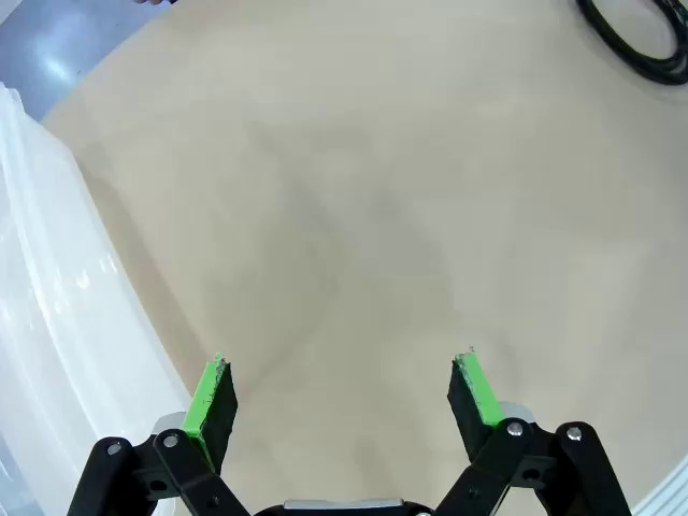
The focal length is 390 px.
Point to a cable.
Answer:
(634, 32)

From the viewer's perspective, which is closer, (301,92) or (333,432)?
(333,432)

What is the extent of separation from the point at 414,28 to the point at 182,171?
0.685ft

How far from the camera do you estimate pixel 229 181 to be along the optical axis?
0.866 feet

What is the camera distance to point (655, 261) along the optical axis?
22.2 centimetres

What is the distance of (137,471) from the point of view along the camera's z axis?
0.086 m

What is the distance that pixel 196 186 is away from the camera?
267mm

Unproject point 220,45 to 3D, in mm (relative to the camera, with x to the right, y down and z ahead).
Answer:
(-100, -183, 278)

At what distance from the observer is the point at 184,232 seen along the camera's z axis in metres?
0.264

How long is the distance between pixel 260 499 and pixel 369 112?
0.283 meters

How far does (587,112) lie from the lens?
0.238 meters

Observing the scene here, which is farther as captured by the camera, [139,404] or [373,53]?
[373,53]

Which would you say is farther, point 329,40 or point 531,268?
point 329,40

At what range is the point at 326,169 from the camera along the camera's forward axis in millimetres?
256

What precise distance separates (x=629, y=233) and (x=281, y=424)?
0.278 meters

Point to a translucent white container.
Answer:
[43,324]

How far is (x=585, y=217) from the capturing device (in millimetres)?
232

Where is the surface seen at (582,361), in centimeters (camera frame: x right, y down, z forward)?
(16.2, 6.4, 22.3)

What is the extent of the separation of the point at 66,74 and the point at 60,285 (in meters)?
1.965
